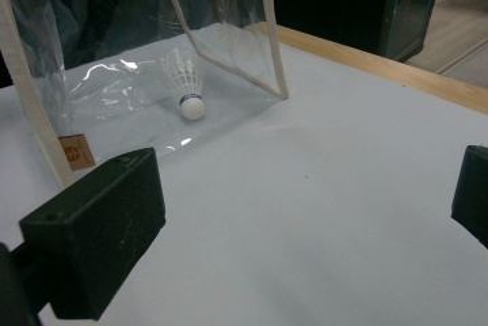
How much length does the small brown label have?
=> Approximately 3 cm.
Could you estimate how far the small brown label is from the camera?
=> Approximately 24 cm.
